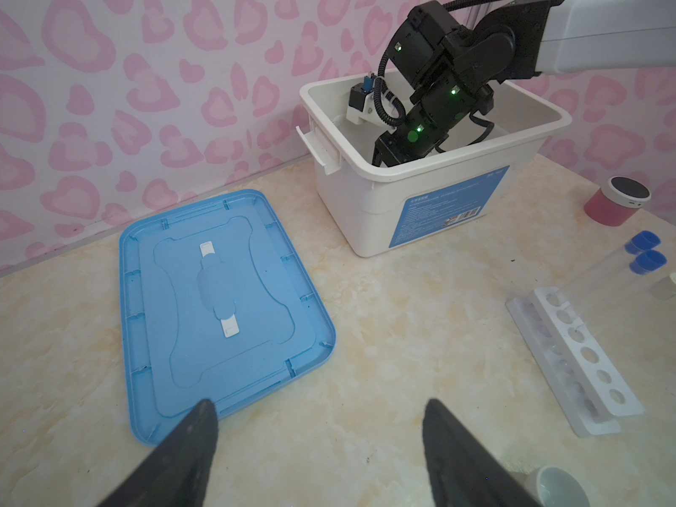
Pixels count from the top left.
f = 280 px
(1) In the actual world, the surface at <25, 394> is how far from the surface at <268, 164>? No need to be exact. Say it as you would aloud.
Solution: Fifty centimetres.
(2) How much distance separates the camera from the surface at <421, 312>? No need to be exact. Say it as you would aloud.
Solution: Forty-one centimetres.
(3) Estimate how far from the lens the surface at <621, 432> is. No need to be exact. Say it as you would aloud.
Solution: Thirty-four centimetres.
(4) Please determine how far apart the surface at <96, 481> and the surface at <24, 18> are. No need to be exact. Say it as you would aloud.
Solution: Forty-eight centimetres.
